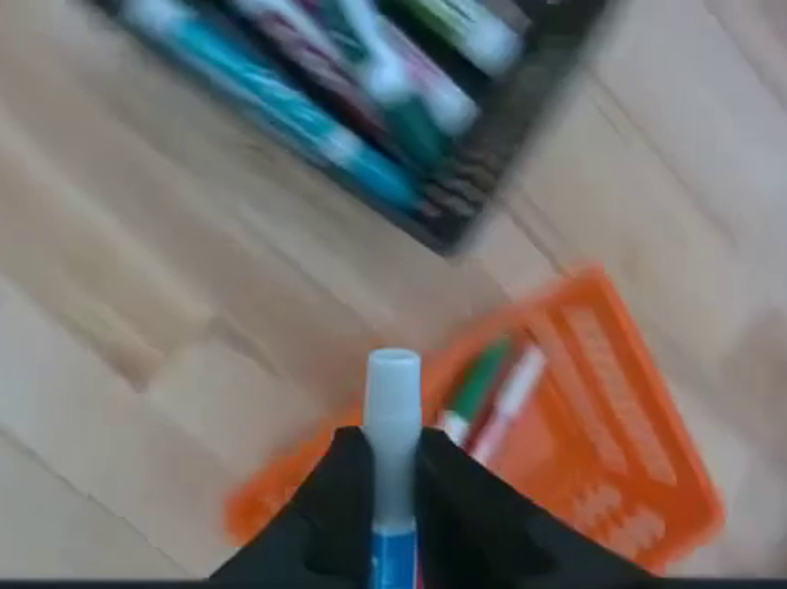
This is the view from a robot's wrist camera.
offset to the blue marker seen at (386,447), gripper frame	Left: 0.2 cm, up: 0.6 cm, back: 0.9 cm
